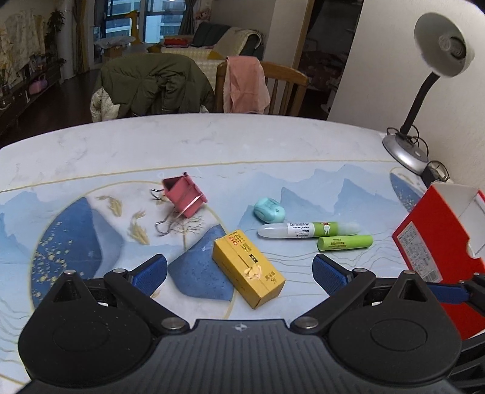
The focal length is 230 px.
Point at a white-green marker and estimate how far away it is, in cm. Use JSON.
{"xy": [306, 230], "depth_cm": 25.9}
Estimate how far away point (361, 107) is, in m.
0.892
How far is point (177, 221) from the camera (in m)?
0.260
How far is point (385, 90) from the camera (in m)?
0.735
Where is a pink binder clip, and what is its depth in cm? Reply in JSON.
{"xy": [184, 197], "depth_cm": 24.4}
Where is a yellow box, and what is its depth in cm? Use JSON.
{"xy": [248, 270], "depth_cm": 19.6}
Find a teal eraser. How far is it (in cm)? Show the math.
Position in the image: (269, 209)
Edge pixels: (253, 210), (284, 210)
Apparent span = 284 - 253 = 31 px
Actual span ≈ 3.8 cm
Depth = focal length · actual span / apparent span = 230 · 3.8 / 31 = 28.2 cm
